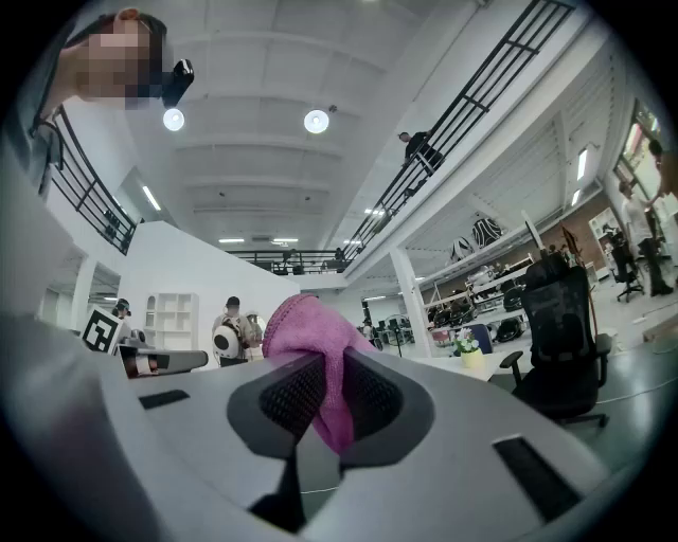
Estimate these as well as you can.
Which of the two, the point at x=416, y=161 or the point at x=364, y=256, is further from the camera? point at x=364, y=256
I'd like the distance from the camera to the point at x=467, y=160. (Unit: feet) 4.8
The point at x=198, y=311 or the point at x=305, y=232, farther from camera? point at x=305, y=232
Camera distance of the point at x=364, y=224 (feet)? 14.9
So how far away from us is the point at x=203, y=211 in this picture (feet)? 17.2
If I drew a straight line from the point at x=467, y=160 to the point at x=198, y=311, how long would it be (feet)? 15.2
